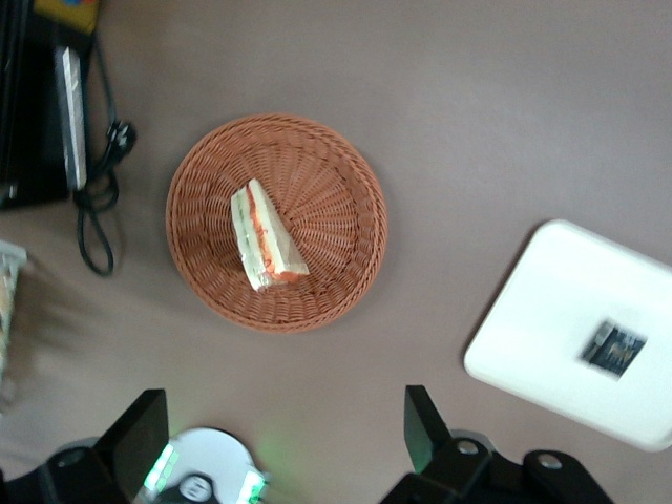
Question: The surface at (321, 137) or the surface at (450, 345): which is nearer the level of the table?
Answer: It's the surface at (450, 345).

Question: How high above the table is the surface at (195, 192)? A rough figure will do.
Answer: Its height is 3cm.

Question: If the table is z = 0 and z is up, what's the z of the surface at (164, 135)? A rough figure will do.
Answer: It's 0cm up.

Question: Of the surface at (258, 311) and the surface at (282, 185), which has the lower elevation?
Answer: It's the surface at (282, 185).

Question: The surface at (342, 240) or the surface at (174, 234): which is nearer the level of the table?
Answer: It's the surface at (342, 240).

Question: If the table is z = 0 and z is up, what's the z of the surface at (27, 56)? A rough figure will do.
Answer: It's 12cm up.

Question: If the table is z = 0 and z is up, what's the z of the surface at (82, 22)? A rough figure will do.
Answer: It's 4cm up.

